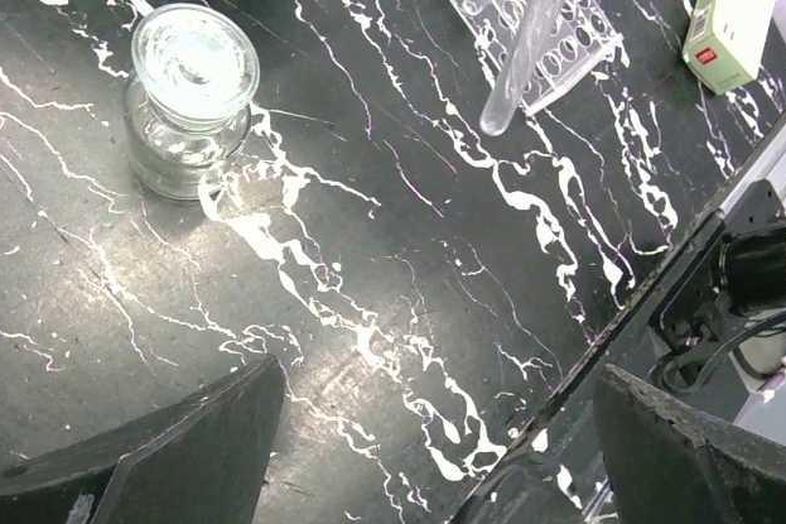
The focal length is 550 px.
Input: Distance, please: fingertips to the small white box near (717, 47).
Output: roughly 41.3 cm
